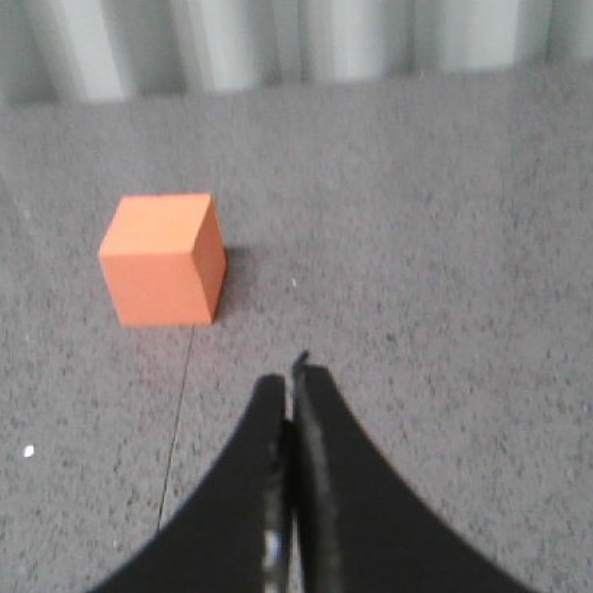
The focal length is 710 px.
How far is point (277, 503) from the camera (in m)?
0.08
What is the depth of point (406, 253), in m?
0.49
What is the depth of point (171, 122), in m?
0.68
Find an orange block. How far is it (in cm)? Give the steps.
Pixel: (161, 251)
Edges: (160, 196), (164, 324)
Size in the image = √((164 − 160)² + (324 − 196)²) = 128 px
Actual size ≈ 8.2 cm
Depth = focal length × actual size ÷ size in the image = 710 × 8.2 ÷ 128 = 45.5 cm
